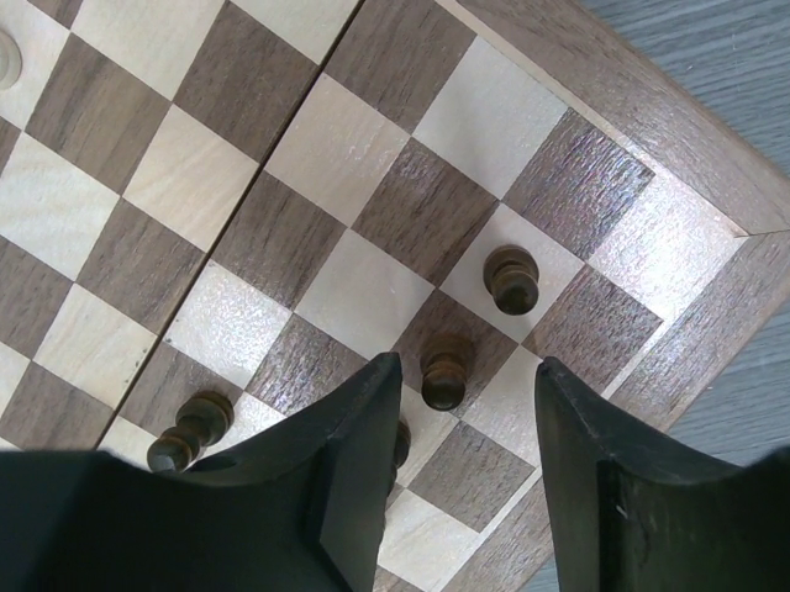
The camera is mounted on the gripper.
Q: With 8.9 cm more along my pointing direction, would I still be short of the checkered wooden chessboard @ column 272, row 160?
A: no
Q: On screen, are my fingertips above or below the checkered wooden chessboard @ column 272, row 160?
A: below
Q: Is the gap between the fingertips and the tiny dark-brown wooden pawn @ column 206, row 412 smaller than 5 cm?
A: no
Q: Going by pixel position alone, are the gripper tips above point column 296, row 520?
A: yes
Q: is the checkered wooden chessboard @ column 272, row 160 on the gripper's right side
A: no
